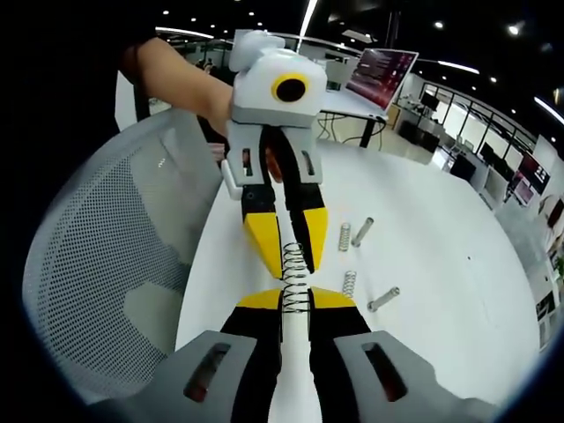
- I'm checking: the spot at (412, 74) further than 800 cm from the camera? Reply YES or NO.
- NO
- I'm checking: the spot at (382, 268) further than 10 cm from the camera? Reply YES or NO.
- YES
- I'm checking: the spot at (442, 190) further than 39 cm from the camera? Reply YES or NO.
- YES
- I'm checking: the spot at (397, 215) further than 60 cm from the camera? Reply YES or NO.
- NO
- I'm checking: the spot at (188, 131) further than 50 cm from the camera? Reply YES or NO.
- NO
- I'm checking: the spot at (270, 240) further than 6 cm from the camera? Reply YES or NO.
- YES
